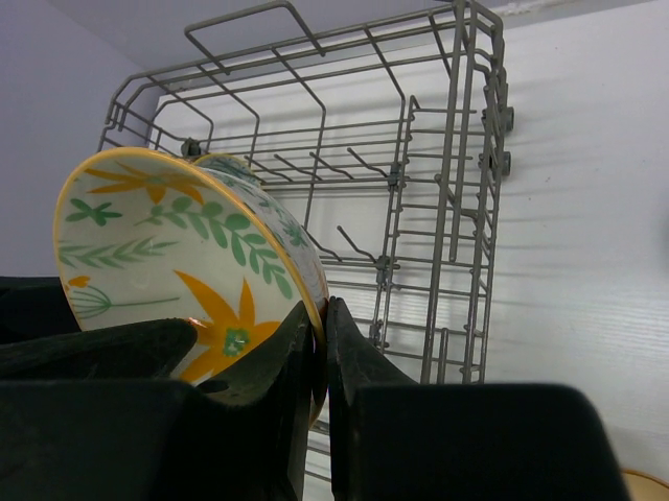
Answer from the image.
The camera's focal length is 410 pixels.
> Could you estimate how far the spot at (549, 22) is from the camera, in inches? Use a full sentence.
Seen from the camera, the spot at (549, 22) lies at a depth of 18.2 in.
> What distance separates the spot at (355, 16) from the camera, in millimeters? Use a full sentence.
The spot at (355, 16) has a depth from the camera of 539 mm.
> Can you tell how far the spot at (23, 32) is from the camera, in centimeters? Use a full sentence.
In camera coordinates, the spot at (23, 32) has a depth of 58.6 cm.
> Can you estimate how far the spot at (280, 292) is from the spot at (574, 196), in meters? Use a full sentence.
The spot at (280, 292) lies at a distance from the spot at (574, 196) of about 0.359 m.
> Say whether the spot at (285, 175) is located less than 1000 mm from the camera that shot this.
Yes
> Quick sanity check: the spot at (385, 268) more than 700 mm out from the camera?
No
